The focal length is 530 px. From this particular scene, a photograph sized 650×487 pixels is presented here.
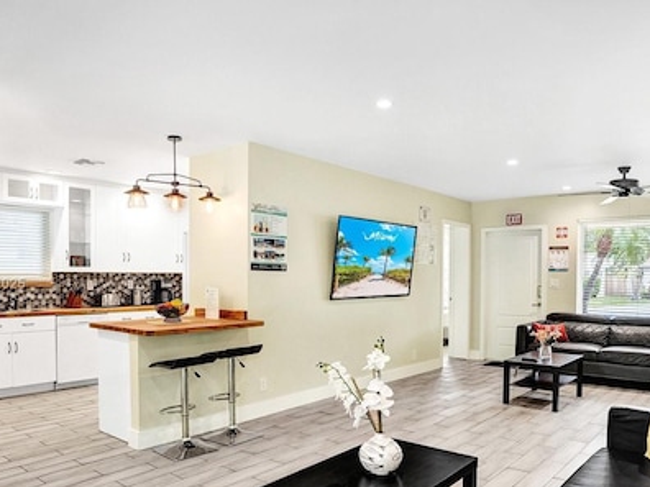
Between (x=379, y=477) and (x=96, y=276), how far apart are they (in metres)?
5.77

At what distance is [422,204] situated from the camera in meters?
7.17

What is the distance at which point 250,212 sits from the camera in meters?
4.81

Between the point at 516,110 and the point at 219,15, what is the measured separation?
2305 mm

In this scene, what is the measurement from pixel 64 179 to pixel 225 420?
3.70m

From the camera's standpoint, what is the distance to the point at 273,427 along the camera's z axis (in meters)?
4.51

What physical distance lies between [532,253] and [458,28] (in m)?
5.87

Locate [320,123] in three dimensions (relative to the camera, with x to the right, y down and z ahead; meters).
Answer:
(-0.03, -0.93, 4.26)

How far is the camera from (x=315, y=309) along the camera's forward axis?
5.43 metres

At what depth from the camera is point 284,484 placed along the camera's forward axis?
7.06ft

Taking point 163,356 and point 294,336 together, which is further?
point 294,336

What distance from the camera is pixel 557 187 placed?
7047 millimetres

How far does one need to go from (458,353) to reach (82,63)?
6.80 meters

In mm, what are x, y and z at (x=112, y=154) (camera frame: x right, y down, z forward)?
(-2087, -856, 5381)

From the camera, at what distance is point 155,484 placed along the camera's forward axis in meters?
3.30

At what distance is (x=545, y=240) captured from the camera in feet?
25.3

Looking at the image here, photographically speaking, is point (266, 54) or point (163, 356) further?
point (163, 356)

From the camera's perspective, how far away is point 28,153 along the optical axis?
5332 millimetres

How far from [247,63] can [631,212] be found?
19.8 ft

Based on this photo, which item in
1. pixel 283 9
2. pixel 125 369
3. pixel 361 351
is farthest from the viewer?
pixel 361 351

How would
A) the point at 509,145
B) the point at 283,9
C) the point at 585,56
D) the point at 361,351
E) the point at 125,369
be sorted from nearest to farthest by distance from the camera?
1. the point at 283,9
2. the point at 585,56
3. the point at 125,369
4. the point at 509,145
5. the point at 361,351

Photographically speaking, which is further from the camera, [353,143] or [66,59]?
[353,143]

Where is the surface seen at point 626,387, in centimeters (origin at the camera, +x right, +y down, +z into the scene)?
(356, 171, 603)
